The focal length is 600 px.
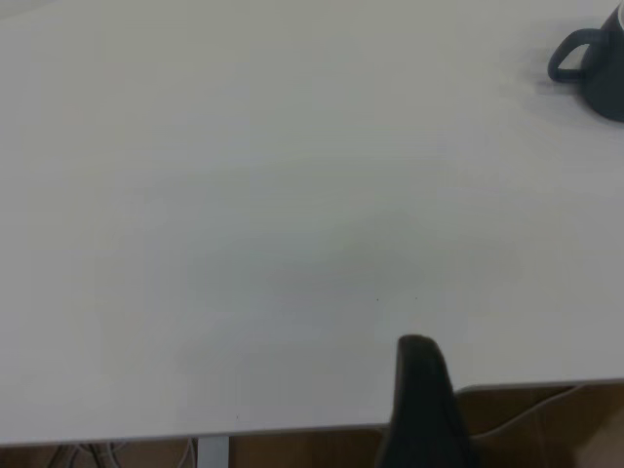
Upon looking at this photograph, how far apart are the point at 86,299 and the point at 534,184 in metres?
0.40

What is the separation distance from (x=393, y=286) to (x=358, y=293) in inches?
1.20

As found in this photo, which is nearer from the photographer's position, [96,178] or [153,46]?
[96,178]

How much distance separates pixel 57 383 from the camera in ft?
1.54

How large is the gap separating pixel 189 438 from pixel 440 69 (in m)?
0.41

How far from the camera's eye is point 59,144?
56.3 centimetres

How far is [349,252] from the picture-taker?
1.688ft

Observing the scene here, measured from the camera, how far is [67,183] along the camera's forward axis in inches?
21.47

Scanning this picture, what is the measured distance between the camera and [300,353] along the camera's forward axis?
1.567 ft

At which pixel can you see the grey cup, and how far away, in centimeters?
(597, 63), 53.5 centimeters

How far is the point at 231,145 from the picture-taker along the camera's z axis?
1.840ft

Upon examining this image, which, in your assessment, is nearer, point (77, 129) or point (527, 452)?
point (77, 129)

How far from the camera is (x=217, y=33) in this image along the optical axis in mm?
618

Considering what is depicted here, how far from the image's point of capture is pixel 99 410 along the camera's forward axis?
46.1 cm

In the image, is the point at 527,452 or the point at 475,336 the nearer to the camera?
the point at 475,336

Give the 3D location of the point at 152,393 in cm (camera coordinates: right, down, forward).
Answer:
(-12.9, 11.8, 46.6)

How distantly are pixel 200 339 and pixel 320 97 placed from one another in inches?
10.29

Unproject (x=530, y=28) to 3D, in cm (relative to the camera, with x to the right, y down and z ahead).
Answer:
(21.7, -21.7, 61.6)
